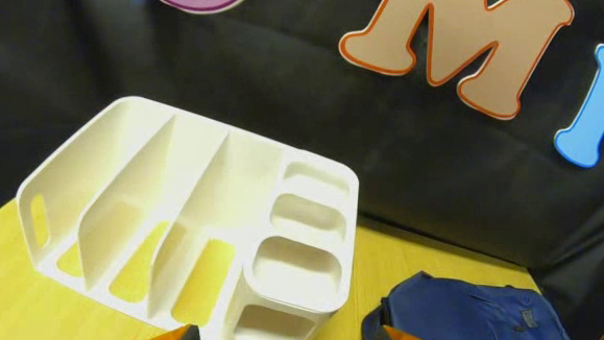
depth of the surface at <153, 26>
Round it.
Around 44 cm.
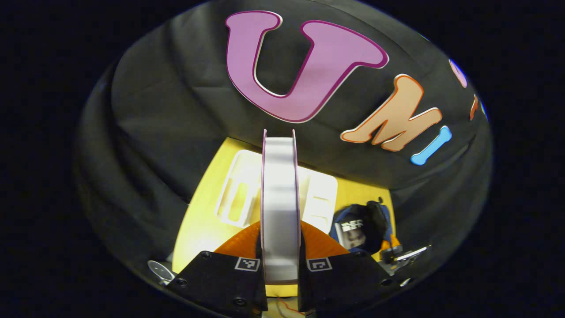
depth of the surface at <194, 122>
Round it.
Around 40 cm.
